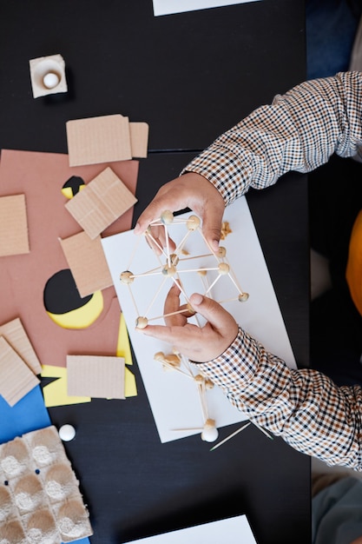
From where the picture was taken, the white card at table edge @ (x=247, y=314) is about 110.5 centimeters away.
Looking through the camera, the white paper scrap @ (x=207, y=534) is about 109.4 centimeters away.
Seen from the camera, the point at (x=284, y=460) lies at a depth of 109.5 centimeters.
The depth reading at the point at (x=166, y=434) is 110.4 centimeters.
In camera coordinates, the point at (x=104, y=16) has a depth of 115.1 centimeters.
